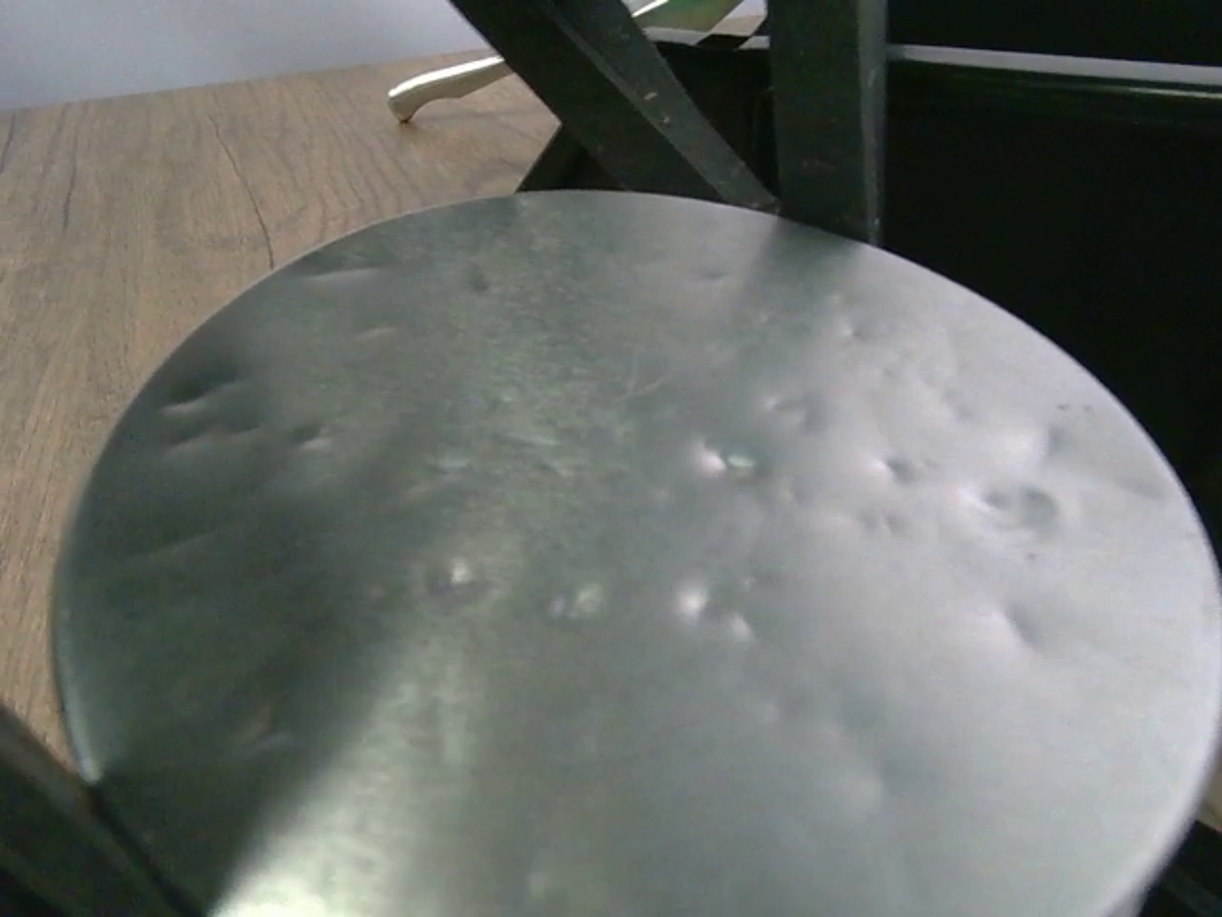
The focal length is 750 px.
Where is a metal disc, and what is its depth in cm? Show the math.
Pixel: (579, 554)
Opposite edges: (65, 554), (1209, 554)
Size in pixels = 1209 - 65 = 1144 px
Physical size: about 7.8 cm
Depth = focal length * physical size / size in pixels = 750 * 7.8 / 1144 = 5.1 cm
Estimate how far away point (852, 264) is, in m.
0.078
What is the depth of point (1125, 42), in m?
0.256
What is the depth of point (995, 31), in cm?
27.0
